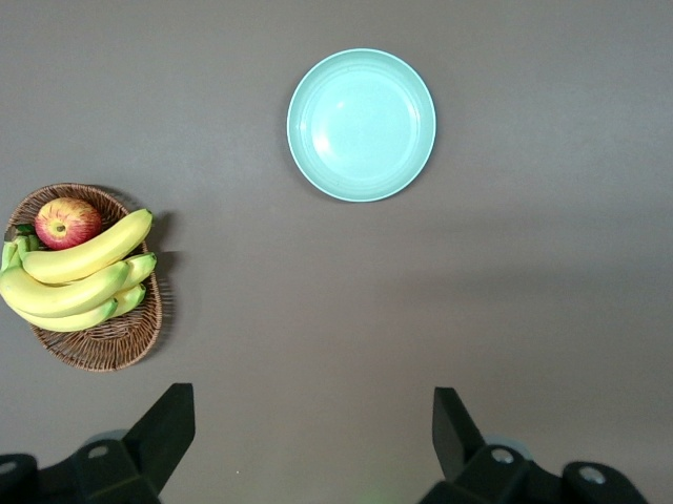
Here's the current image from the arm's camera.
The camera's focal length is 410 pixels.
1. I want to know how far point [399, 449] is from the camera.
0.66 m
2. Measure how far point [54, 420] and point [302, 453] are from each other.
0.41 m
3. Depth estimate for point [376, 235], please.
0.59 m
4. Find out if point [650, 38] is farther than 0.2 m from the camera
yes
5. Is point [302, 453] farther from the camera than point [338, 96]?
yes
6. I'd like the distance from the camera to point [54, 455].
0.67 m
